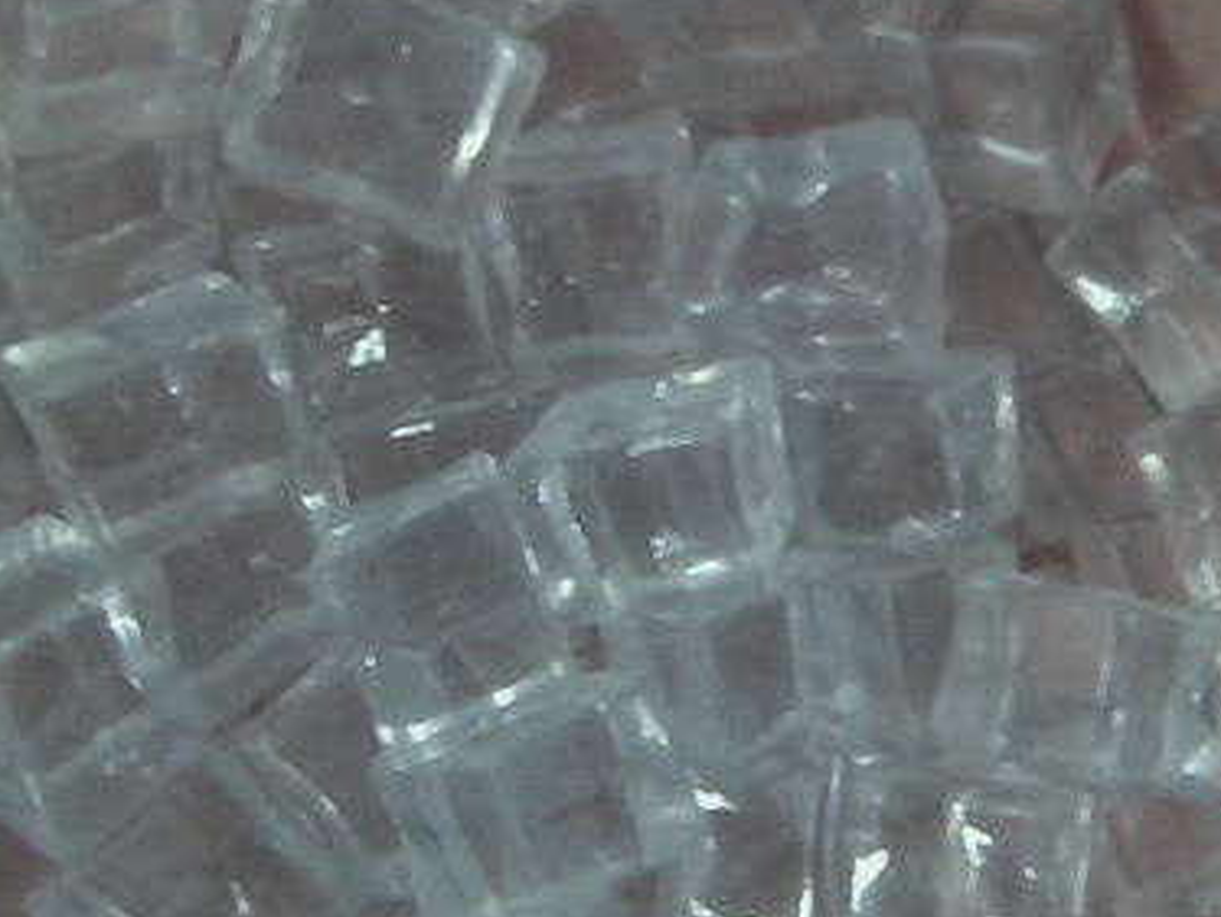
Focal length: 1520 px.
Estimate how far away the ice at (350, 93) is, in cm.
16.3
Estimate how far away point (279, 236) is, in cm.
17.0
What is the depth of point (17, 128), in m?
0.163
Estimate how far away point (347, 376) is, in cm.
17.1
